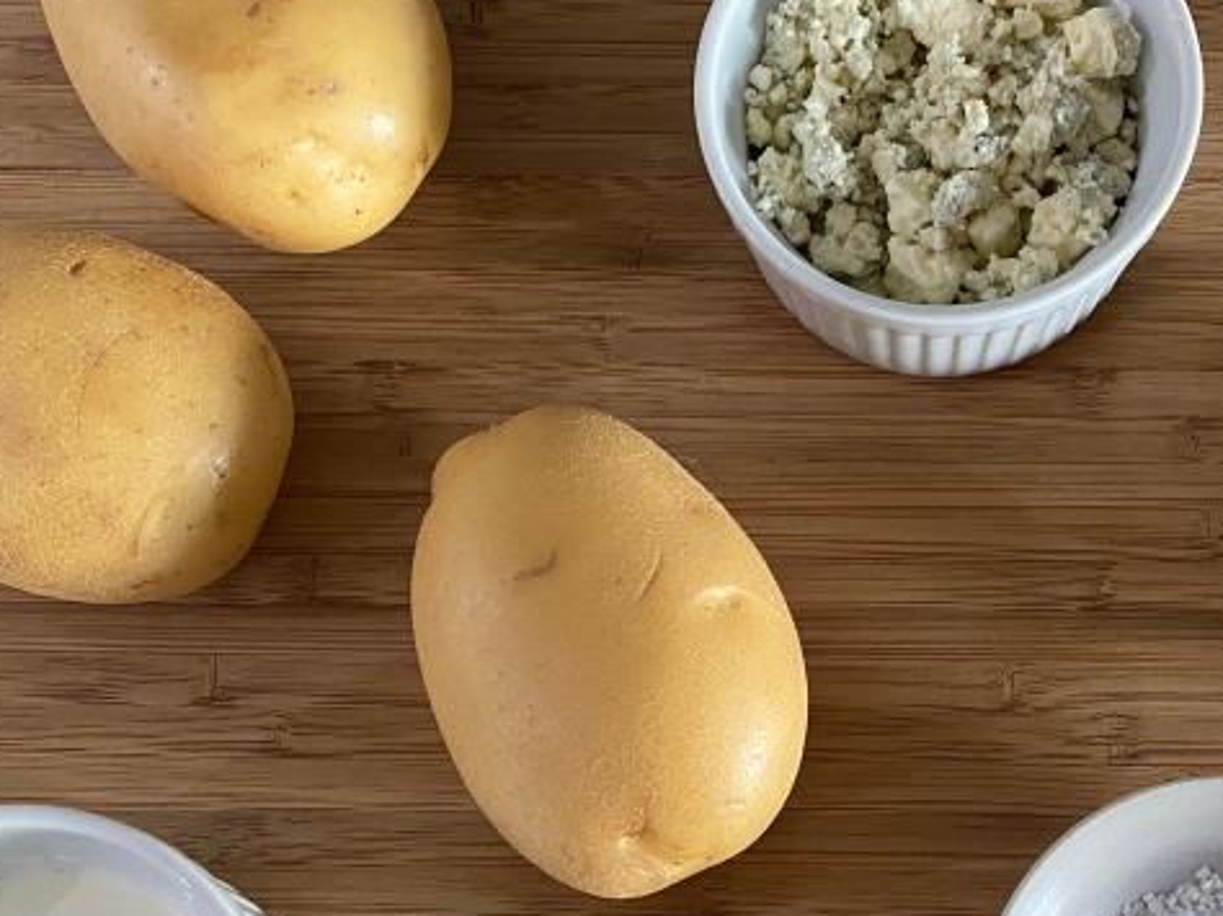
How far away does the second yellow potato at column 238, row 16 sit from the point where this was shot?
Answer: 43.4 centimeters
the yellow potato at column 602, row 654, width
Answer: 5.5 centimeters
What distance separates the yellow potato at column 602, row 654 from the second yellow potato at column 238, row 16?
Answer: 11.9 centimeters
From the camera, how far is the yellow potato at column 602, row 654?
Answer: 40.7 centimeters
